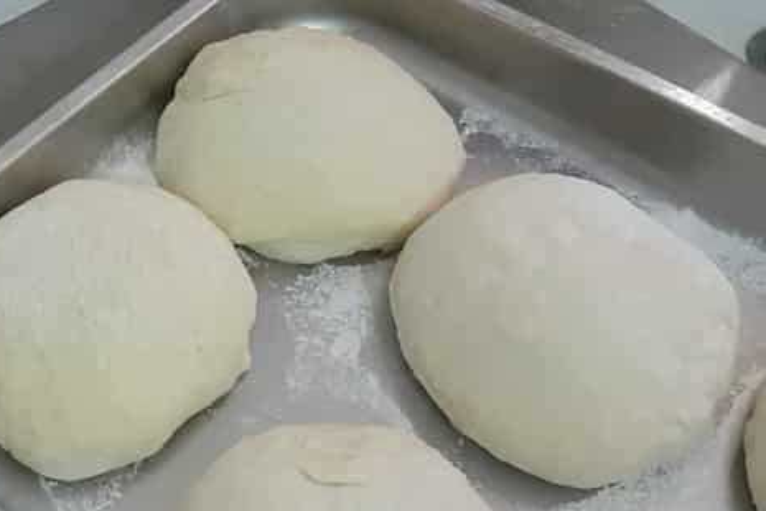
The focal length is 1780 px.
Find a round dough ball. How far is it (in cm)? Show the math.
Position in the image: (565, 327)
Endpoints: (404, 248), (714, 406)
Apparent size = √((714 - 404)² + (406 - 248)²) = 348 px
Physical size ≈ 14.5 cm
Distance = focal length · physical size / apparent size = 1780 · 14.5 / 348 = 74.2 cm
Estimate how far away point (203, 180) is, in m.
0.794
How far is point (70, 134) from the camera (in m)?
0.802
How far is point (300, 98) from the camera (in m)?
0.794
